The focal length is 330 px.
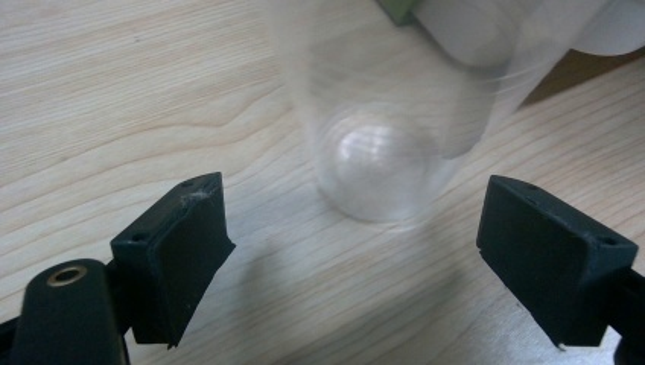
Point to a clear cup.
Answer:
(381, 143)

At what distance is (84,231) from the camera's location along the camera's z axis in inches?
4.93

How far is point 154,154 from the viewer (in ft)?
0.454

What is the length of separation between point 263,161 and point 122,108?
0.247 ft

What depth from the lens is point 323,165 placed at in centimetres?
13.0

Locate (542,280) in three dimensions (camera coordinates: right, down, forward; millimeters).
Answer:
(42, 19, 63)

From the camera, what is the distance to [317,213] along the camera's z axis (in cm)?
12.1

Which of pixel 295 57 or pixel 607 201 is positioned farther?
pixel 295 57

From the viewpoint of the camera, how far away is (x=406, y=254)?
0.367ft

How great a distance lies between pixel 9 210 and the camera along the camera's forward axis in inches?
5.16

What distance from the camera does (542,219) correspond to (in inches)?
2.45

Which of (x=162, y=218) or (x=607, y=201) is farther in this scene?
(x=607, y=201)

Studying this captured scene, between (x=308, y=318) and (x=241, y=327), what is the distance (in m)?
0.022

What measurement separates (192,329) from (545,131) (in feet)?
0.486

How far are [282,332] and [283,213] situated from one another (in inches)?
1.58

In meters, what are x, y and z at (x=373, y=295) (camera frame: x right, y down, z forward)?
(0.016, 0.037, 0.107)

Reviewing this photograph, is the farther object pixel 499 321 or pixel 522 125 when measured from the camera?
pixel 522 125

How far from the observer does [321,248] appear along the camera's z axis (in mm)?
115
